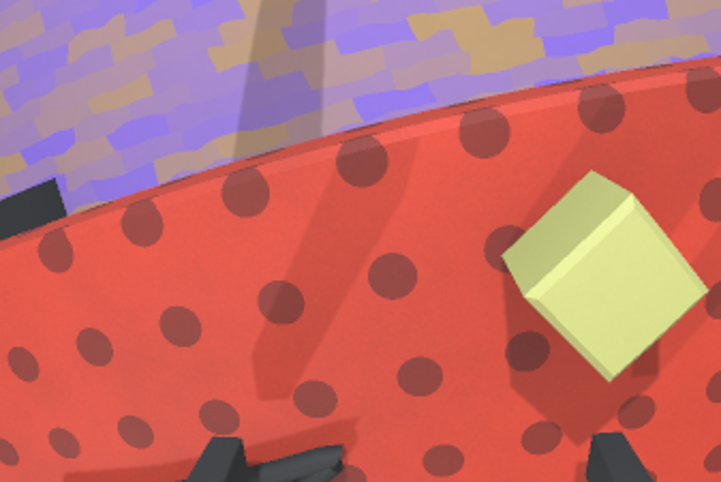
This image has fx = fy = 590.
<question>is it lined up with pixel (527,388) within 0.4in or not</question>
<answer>No.</answer>
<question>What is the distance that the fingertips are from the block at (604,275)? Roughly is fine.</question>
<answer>2in.</answer>
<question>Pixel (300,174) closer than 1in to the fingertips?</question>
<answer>No.</answer>
